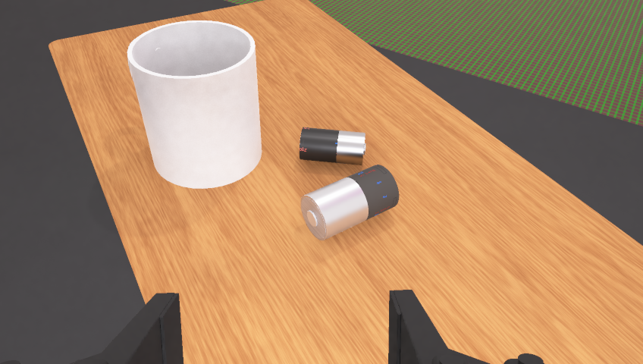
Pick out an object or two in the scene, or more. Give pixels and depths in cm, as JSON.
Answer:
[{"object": "mug", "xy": [199, 109], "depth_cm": 33.8}, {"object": "battery", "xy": [332, 145], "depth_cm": 39.3}]

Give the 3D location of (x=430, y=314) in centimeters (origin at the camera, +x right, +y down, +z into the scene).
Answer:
(6.6, 7.9, 30.5)

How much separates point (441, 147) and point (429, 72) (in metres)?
0.128

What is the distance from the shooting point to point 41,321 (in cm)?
29.5

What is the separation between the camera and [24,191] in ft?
1.233

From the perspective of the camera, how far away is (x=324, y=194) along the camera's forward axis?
334mm

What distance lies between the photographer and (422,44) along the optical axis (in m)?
2.143

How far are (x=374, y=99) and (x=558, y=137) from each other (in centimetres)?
16.7

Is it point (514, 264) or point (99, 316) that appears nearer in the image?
point (99, 316)

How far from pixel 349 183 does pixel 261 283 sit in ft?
0.288

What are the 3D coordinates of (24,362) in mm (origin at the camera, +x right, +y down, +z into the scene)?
(-161, 98, 276)

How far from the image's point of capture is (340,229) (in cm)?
33.6

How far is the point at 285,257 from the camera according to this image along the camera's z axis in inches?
13.21

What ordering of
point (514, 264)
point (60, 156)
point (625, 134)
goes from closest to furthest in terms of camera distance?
point (514, 264) < point (60, 156) < point (625, 134)

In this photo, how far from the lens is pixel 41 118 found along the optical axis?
0.447m

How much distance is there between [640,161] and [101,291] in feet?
1.388

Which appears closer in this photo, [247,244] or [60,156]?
[247,244]

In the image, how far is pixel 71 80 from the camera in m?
0.494
